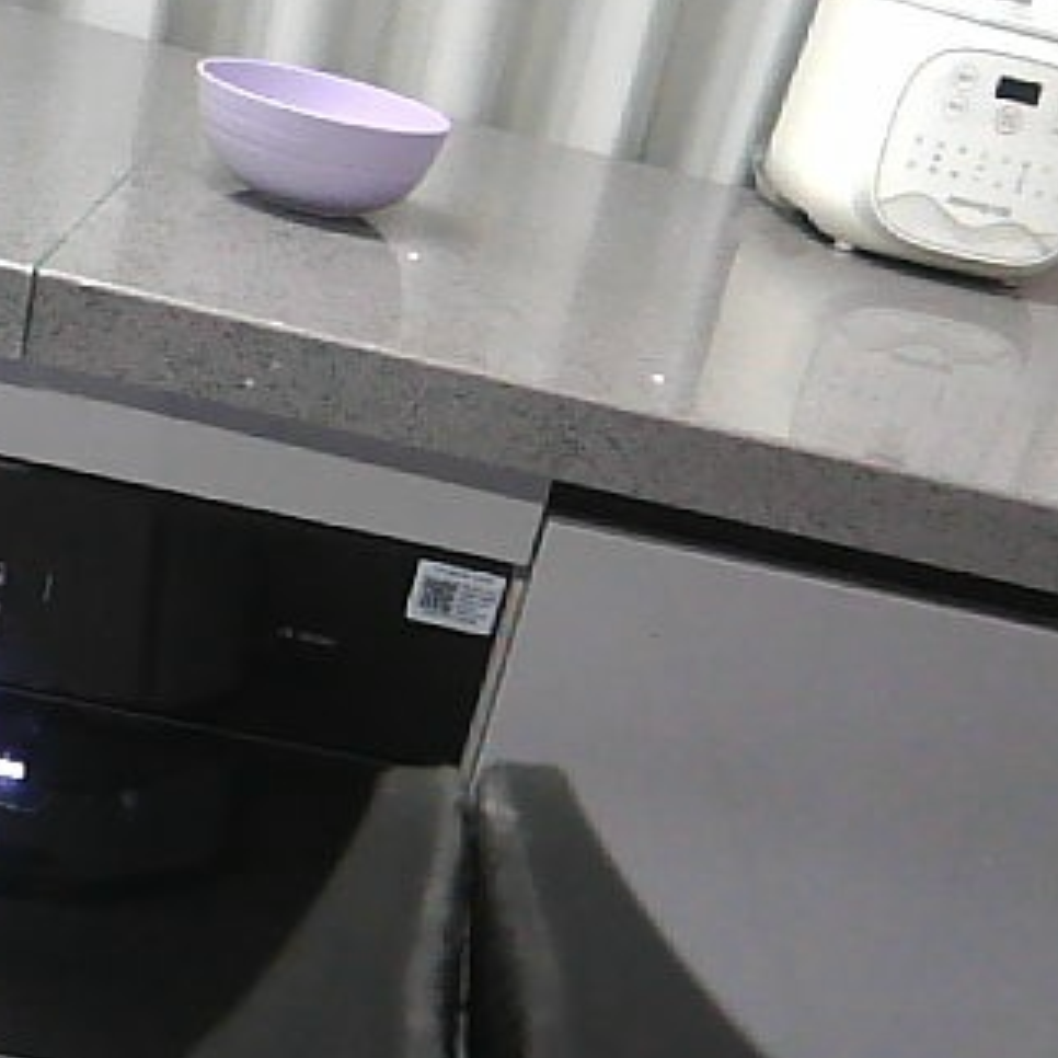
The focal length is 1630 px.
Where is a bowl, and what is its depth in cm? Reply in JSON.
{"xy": [336, 146], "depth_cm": 81.2}
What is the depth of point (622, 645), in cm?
74.9
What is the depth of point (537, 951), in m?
0.090
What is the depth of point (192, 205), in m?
0.819
